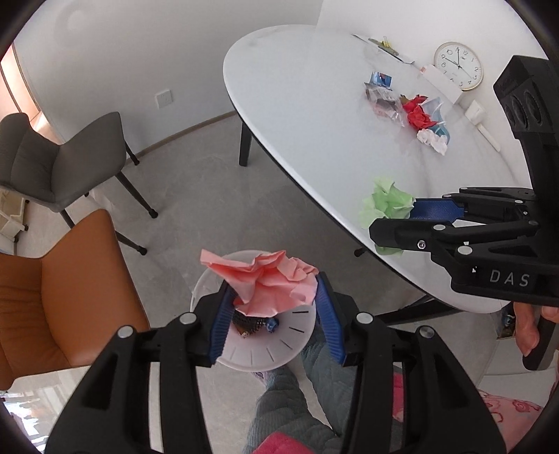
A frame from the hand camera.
Question: How far is the white bin located at [259, 356] located from the point at [202, 66]? Answer in cm.
Answer: 127.8

Question: Is the crumpled pink paper located at [269, 283] nearer to the camera than the white bin located at [259, 356], or the other way round?
Answer: crumpled pink paper

Question: how far is it the tabletop located at [314, 105] to the crumpled pink paper located at [269, 283]
Answer in cm.
Answer: 33.3

